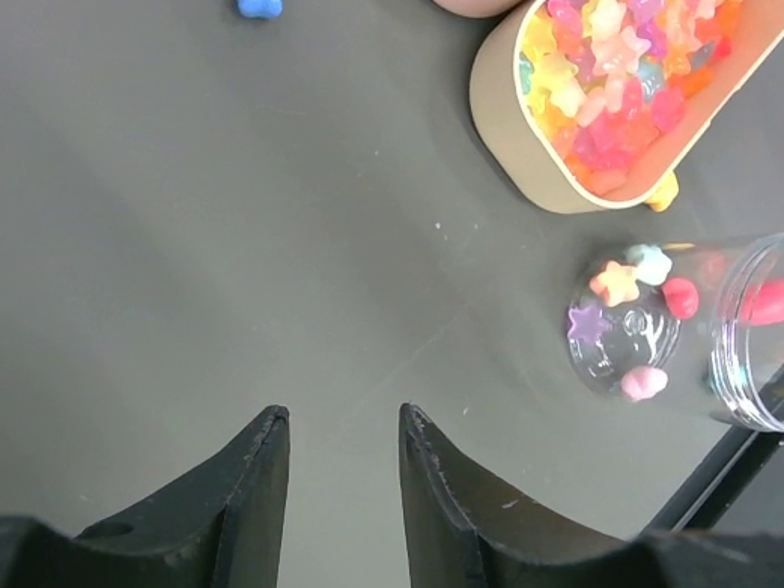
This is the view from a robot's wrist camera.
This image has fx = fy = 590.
- Can you see a jar?
= Yes
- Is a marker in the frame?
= No
